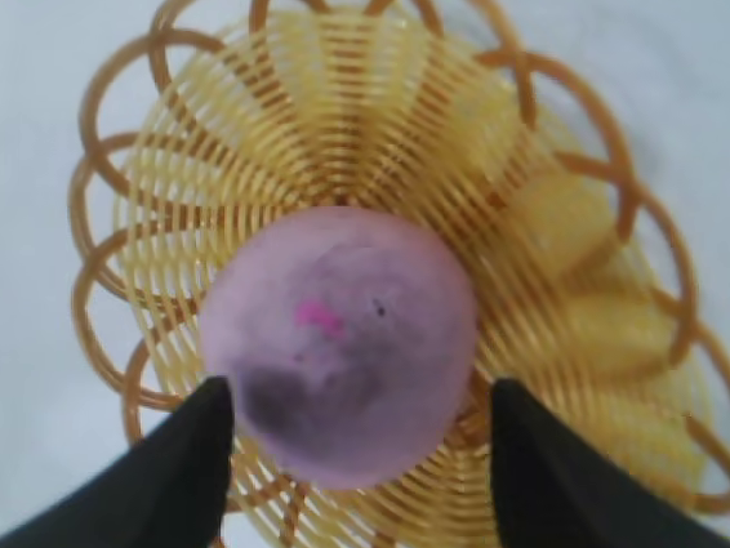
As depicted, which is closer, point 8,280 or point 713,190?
point 713,190

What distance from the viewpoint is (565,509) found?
8.7 cm

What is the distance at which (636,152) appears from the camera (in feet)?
0.588

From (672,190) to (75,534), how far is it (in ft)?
0.535

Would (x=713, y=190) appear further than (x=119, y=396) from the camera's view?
No

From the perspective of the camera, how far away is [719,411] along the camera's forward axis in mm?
177

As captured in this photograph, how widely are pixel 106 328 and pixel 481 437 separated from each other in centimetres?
11.8

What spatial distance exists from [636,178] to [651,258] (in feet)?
0.071

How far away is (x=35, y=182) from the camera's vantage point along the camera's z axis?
0.209 m

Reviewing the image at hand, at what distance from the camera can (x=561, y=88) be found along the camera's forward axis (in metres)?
0.178

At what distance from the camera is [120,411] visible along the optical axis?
209 millimetres

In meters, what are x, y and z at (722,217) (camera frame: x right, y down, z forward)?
(0.095, -0.015, 0.177)

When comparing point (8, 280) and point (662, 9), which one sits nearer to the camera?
point (662, 9)

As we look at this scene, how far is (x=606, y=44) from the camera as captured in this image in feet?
0.582

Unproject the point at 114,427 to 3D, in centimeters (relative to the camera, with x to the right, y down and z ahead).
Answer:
(-7.8, 4.8, 20.9)

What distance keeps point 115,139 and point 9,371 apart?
0.082 metres

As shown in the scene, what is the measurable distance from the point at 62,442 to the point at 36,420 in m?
0.011

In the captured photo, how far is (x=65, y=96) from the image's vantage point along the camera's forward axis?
0.672 feet

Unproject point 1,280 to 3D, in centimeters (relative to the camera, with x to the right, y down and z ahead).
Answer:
(-11.6, 0.2, 21.3)

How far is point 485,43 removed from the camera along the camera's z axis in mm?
182

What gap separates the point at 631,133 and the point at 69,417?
0.616 feet

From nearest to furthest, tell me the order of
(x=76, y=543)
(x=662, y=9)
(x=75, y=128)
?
(x=76, y=543), (x=662, y=9), (x=75, y=128)

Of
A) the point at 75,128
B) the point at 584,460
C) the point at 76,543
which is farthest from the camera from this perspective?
the point at 75,128
